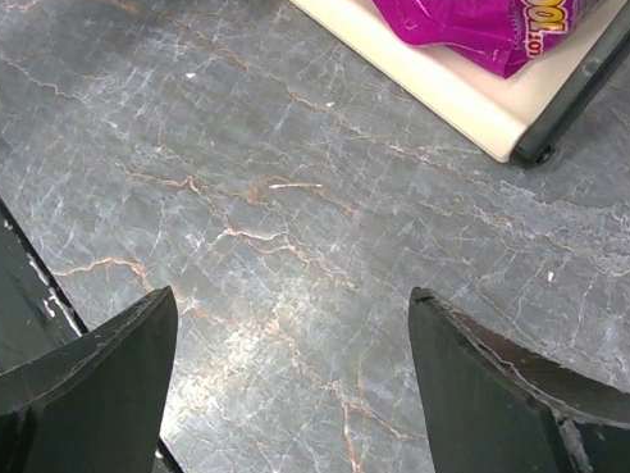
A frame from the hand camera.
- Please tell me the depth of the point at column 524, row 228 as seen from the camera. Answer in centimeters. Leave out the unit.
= 31.2
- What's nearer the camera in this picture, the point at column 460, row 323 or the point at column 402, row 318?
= point at column 460, row 323
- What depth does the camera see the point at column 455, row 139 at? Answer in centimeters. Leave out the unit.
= 33.5
